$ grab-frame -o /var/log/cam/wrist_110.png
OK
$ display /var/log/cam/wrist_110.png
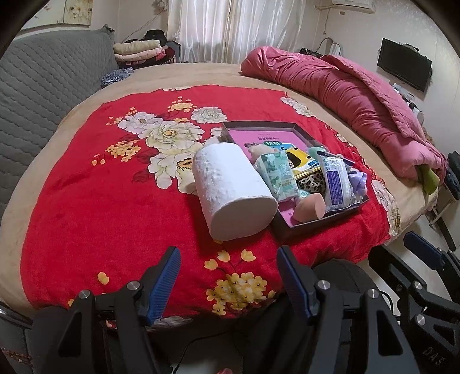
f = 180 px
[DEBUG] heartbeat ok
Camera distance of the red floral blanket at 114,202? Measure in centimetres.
25.9 centimetres.
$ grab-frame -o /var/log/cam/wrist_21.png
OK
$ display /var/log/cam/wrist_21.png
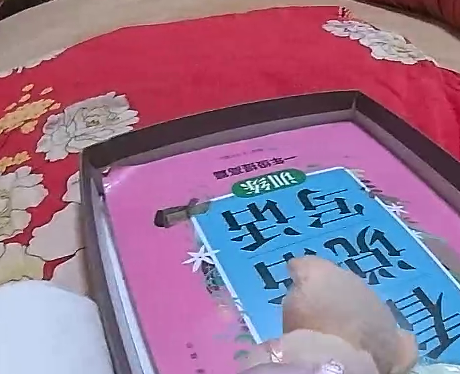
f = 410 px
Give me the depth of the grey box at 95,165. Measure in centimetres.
28.0 centimetres.
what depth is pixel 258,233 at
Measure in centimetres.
23.4 centimetres.
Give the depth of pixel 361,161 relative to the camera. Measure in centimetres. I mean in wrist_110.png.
46.2 centimetres.
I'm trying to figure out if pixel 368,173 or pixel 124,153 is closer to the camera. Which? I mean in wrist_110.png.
Pixel 124,153.
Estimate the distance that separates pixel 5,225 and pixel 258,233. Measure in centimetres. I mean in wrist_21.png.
19.4 centimetres.
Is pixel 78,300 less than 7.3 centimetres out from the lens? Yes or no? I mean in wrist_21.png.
No.
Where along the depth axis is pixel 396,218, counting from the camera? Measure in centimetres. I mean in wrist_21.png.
23.9 centimetres.
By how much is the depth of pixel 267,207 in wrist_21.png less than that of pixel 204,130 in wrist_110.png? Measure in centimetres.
19.7 centimetres.
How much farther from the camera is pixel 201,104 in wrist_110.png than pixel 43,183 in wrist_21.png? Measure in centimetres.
25.3 centimetres.
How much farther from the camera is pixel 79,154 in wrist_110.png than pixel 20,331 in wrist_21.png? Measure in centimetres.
21.5 centimetres.
